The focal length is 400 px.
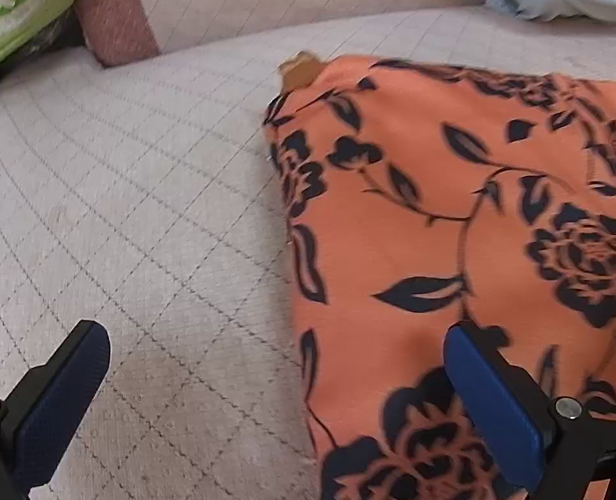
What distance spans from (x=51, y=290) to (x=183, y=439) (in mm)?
139

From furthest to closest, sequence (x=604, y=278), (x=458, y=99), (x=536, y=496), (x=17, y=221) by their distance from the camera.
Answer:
(x=17, y=221) → (x=458, y=99) → (x=604, y=278) → (x=536, y=496)

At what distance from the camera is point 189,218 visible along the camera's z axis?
0.820 ft

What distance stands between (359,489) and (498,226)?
123 mm

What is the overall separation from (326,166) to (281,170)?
3.0cm

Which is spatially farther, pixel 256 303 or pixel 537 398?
pixel 256 303

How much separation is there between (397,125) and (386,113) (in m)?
0.011

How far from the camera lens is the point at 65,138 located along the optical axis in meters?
0.316

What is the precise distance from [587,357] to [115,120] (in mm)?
395

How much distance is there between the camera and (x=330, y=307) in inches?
5.79

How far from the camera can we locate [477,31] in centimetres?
36.5

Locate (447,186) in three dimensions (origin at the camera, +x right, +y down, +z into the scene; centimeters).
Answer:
(6.6, -2.9, 17.7)

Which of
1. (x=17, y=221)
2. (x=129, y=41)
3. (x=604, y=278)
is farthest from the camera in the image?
(x=129, y=41)

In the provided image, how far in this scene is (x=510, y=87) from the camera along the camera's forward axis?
0.206 metres

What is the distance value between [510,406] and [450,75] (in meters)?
0.196

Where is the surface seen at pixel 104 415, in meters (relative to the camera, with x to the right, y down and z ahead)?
(-0.106, 0.092, 0.179)

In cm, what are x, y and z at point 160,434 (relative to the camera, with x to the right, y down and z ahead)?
(-7.1, 9.5, 17.4)

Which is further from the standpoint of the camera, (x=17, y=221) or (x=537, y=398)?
(x=17, y=221)

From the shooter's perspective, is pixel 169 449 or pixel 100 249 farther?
pixel 100 249

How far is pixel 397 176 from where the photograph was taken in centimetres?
18.0

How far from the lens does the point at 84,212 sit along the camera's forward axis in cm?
26.0

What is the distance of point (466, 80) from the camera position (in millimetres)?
207

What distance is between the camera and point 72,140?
0.314m
